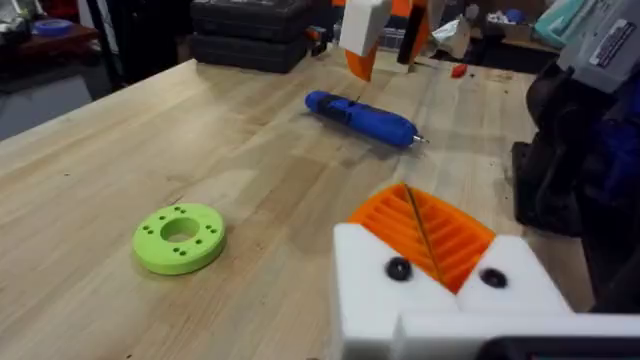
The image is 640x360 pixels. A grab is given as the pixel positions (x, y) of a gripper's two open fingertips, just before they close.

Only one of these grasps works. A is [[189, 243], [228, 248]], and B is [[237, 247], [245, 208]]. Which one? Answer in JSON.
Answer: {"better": "A", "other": "misses"}

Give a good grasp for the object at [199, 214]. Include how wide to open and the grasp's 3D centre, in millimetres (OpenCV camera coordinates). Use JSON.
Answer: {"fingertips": [[182, 240], [187, 286]], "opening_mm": 63, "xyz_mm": [-129, 77, 357]}

